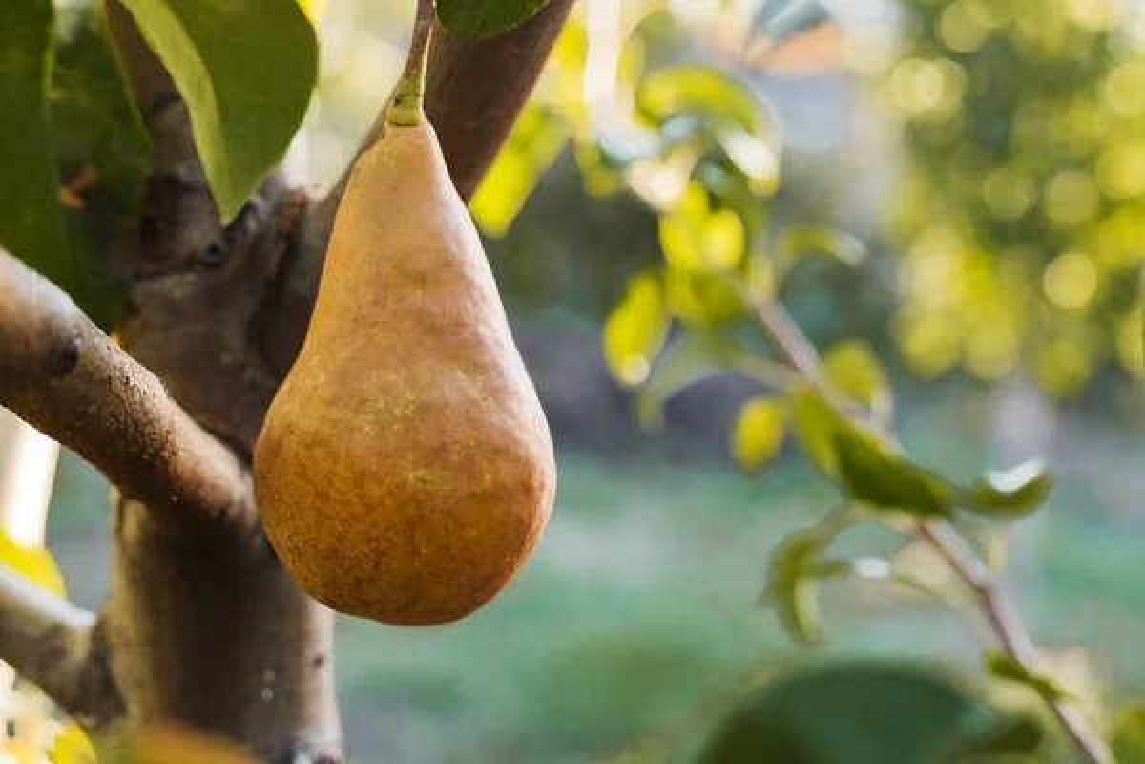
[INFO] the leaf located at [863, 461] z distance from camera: 24.1 inches
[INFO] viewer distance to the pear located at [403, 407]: 16.6 inches
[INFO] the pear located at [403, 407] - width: 2.3 inches
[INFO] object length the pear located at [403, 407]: 4.9 inches
